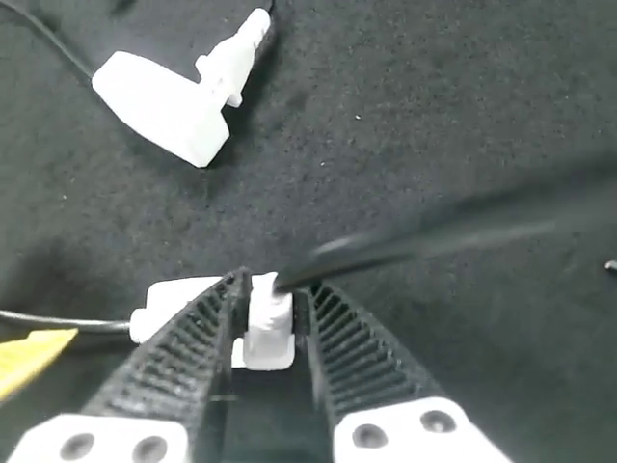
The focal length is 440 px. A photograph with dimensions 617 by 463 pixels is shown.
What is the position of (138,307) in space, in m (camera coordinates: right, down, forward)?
(-0.064, 0.032, 0.170)

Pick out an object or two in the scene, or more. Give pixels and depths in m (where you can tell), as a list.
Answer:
- white two-prong plug [267, 331]: 0.124 m
- white outlet socket [180, 296]

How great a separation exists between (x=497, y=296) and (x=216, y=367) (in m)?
0.106

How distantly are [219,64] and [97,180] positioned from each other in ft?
0.237

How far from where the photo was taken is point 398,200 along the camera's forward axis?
0.169 metres

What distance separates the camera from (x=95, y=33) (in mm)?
212

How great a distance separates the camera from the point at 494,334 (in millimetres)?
150

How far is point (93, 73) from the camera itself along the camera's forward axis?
0.205 metres

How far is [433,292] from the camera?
0.157 metres

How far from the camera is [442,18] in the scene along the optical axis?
0.621 feet

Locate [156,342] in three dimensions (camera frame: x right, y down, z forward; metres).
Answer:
(-0.032, 0.026, 0.096)

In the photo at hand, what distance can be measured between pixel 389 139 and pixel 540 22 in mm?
81

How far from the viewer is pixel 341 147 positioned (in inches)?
7.01

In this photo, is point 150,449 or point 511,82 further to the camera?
point 511,82

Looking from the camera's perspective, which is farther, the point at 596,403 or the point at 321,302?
the point at 596,403

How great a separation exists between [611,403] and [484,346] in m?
0.042

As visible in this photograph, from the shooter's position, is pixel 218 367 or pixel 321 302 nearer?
pixel 218 367

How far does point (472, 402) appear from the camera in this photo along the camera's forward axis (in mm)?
145
